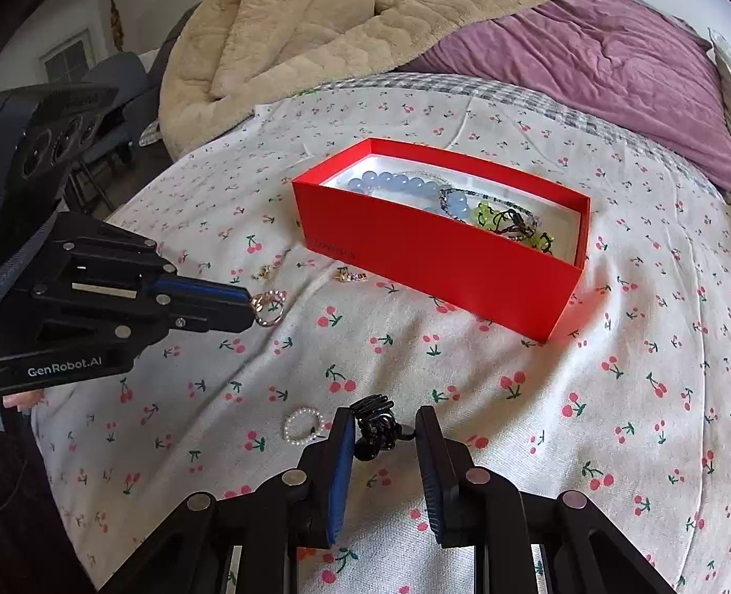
For this image, is the camera closer to the point at (x=200, y=473) or not, when compared with the point at (x=161, y=415)?
yes
Range to the open red box located at (x=437, y=261)? In inches, please. Digits only.
6.8
Estimate depth: the point at (x=537, y=512). In inches, please. Digits only.
2.3
Distance from camera to the point at (x=174, y=321): does it exceed 10 in?
no
